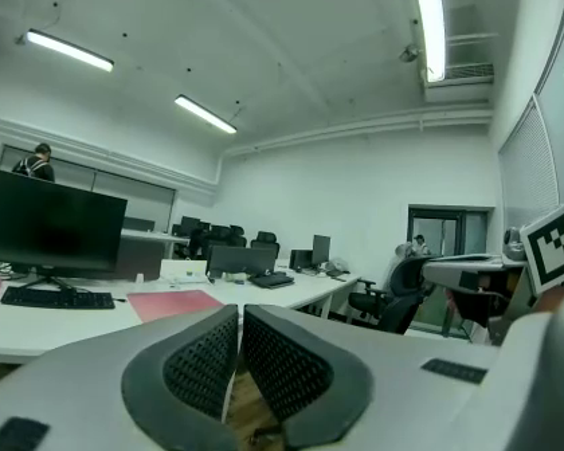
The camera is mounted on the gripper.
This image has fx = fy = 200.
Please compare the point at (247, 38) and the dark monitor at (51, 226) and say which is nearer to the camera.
dark monitor at (51, 226)

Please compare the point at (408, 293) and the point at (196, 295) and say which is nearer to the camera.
point at (408, 293)

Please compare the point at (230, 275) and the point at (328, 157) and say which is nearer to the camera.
point at (230, 275)

